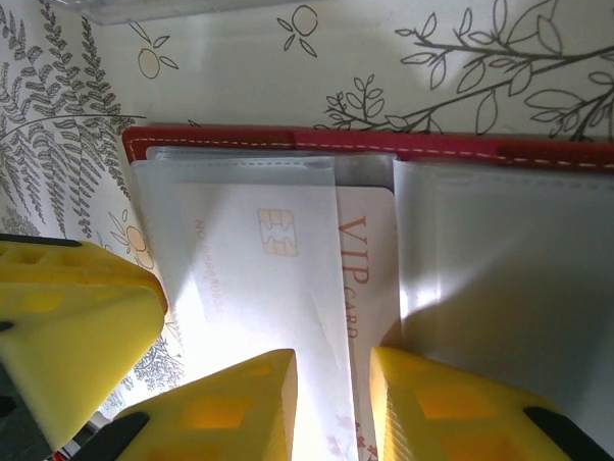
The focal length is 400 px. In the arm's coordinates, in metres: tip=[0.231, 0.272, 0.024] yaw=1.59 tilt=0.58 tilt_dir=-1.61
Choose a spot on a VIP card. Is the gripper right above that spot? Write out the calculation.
VIP card: pixel (366, 267)
Where the gripper would land: (352, 345)
Error right in the image ≈ 0.002 m
Error up in the image ≈ 0.024 m
Image right, in the arm's axes = (cos(yaw), sin(yaw)) = (cos(1.59), sin(1.59)) = (-0.019, 1.000)
Image up, in the arm's axes = (-sin(yaw), cos(yaw)) = (-1.000, -0.019)
Move = error right * image right + error up * image up = 0.002 * (-0.019, 1.000) + 0.024 * (-1.000, -0.019) = (-0.024, 0.002) m
New position = tip + move = (0.231, 0.272) + (-0.024, 0.002) = (0.207, 0.274) m
Length of the move = sqrt((-0.024)^2 + 0.002^2) = 0.024 m
Lined up (within 0.02 m)? 0.024 >= 0.02, so no
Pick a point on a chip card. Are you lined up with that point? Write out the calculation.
Chip card: pixel (256, 258)
Where the gripper would land: (352, 345)
Error right in the image ≈ -0.029 m
Error up in the image ≈ 0.019 m
Image right, in the arm's axes = (cos(yaw), sin(yaw)) = (cos(1.59), sin(1.59)) = (-0.019, 1.000)
Image up, in the arm's axes = (-sin(yaw), cos(yaw)) = (-1.000, -0.019)
Move = error right * image right + error up * image up = -0.029 * (-0.019, 1.000) + 0.019 * (-1.000, -0.019) = (-0.018, -0.029) m
New position = tip + move = (0.231, 0.272) + (-0.018, -0.029) = (0.213, 0.243) m
Length of the move = sqrt((-0.018)^2 + (-0.029)^2) = 0.034 m
Lined up (within 0.02 m)? 0.034 >= 0.02, so no
